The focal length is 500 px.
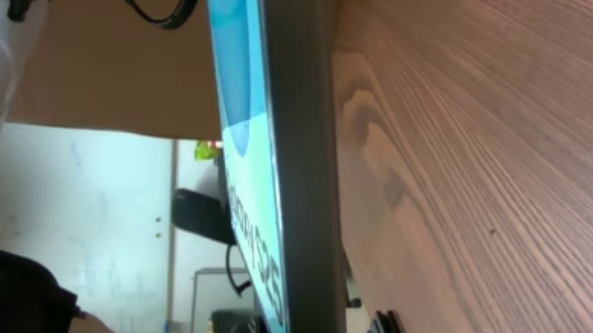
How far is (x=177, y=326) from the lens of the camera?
2887mm

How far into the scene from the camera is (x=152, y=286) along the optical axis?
267.4 cm

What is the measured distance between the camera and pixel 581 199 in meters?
0.298

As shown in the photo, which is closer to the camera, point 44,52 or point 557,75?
point 557,75

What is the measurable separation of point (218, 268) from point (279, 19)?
9.227ft

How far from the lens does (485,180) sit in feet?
1.273

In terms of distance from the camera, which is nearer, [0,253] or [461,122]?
[0,253]

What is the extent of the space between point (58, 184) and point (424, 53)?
2.213 metres

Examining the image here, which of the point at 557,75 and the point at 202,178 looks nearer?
the point at 557,75

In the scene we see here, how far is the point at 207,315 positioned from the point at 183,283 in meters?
0.256

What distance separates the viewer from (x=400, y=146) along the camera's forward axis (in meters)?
0.526

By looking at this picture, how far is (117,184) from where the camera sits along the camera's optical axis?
2.362 meters

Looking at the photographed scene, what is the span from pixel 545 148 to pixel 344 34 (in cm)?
42.2

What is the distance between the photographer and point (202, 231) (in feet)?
8.161

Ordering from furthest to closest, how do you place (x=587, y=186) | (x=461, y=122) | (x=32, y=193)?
(x=32, y=193) → (x=461, y=122) → (x=587, y=186)

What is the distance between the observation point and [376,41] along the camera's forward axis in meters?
0.595

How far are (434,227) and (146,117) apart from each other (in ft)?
1.613

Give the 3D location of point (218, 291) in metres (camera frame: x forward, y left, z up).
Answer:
(2.799, 0.449, -0.712)

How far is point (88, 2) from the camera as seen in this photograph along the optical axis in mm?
654

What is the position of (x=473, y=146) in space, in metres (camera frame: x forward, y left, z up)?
(0.404, -0.142, 0.016)

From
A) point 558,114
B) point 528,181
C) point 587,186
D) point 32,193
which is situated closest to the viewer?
point 587,186

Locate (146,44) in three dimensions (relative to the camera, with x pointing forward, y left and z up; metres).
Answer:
(0.703, 0.217, 0.176)

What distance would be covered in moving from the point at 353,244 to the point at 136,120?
0.387m
